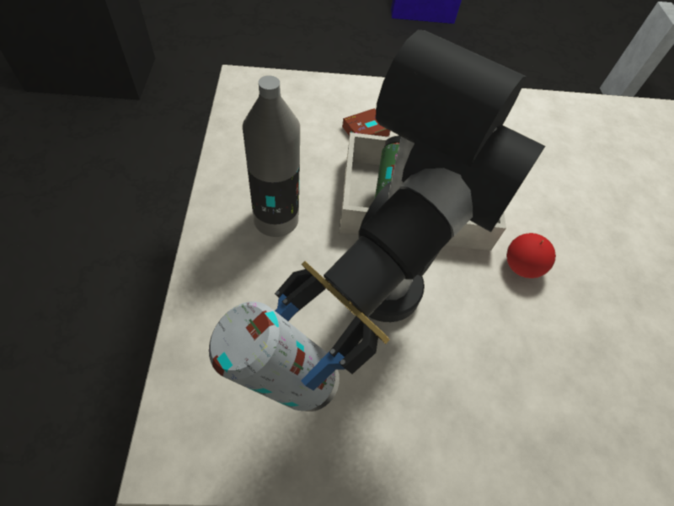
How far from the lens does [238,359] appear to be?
37.1cm

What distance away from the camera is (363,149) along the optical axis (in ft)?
3.10

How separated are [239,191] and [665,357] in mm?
840

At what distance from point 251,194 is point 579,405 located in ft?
2.12

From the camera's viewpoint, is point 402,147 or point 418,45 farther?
point 402,147

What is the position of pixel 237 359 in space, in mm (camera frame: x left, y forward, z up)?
(82, 371, -88)

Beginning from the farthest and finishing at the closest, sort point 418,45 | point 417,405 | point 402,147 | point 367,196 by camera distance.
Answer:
1. point 367,196
2. point 417,405
3. point 402,147
4. point 418,45

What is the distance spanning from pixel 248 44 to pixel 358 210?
1.85 metres

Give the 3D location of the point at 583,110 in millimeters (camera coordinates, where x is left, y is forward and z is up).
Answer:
(-627, 1144, 363)

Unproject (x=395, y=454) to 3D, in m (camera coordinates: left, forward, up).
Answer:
(-0.087, 0.666, -0.299)

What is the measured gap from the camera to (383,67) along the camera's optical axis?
7.496 feet

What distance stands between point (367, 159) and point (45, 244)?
1.26 m

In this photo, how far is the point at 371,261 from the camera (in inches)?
16.79

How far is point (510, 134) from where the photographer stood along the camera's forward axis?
16.98 inches

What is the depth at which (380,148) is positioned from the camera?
93.6 centimetres

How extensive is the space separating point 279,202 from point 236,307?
15.66 inches

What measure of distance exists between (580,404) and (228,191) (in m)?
0.74

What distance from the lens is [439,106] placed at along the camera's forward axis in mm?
404

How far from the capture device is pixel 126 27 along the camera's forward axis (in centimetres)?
182.8

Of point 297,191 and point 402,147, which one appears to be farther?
point 297,191

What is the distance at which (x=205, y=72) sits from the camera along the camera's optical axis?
7.039 ft

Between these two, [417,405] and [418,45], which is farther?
[417,405]

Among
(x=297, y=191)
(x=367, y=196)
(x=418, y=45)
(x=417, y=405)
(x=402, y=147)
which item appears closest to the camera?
(x=418, y=45)
